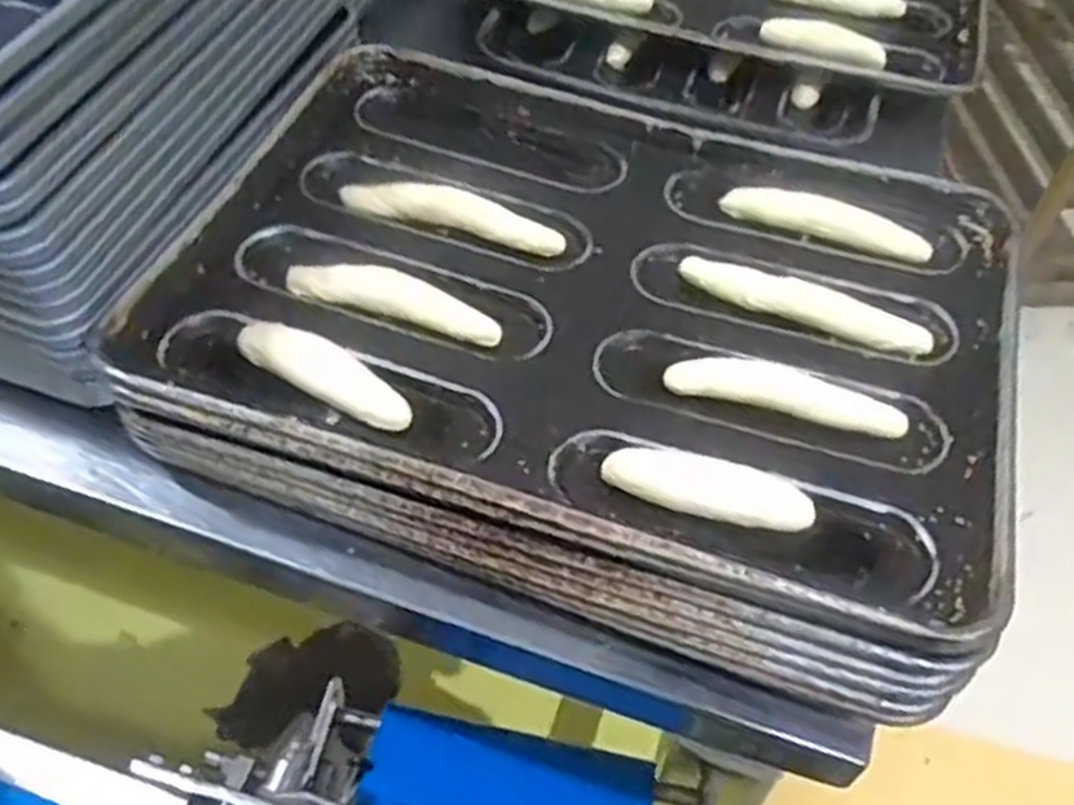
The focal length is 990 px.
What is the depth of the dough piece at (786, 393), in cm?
59.8
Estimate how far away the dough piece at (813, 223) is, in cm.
70.1
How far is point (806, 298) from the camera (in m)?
0.643
